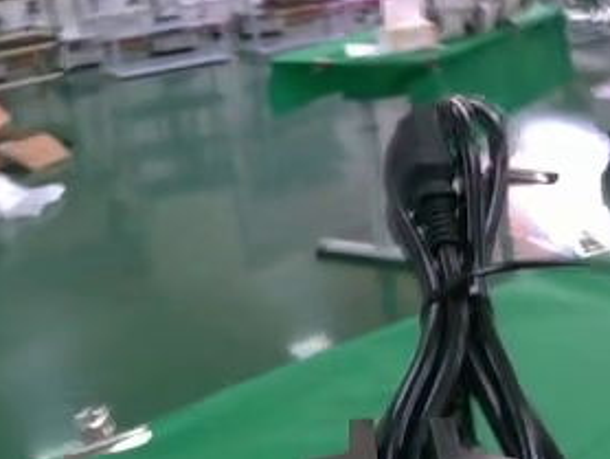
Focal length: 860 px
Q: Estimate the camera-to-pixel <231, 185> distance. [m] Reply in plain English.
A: The camera is separated from pixel <231, 185> by 3.94 m.
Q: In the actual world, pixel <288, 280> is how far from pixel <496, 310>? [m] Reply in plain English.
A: Measured point to point, pixel <288, 280> and pixel <496, 310> are 2.01 m apart.
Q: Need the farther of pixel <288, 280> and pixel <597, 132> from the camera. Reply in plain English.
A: In terms of distance to the camera, between pixel <288, 280> and pixel <597, 132> the larger belongs to pixel <597, 132>.
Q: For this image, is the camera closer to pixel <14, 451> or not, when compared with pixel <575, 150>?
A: Yes.
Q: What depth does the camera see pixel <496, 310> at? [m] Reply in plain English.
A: Pixel <496, 310> lies at roughly 0.90 m from the camera.
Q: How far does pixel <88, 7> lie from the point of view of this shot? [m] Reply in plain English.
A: From where the picture was taken, pixel <88, 7> is about 7.29 m away.
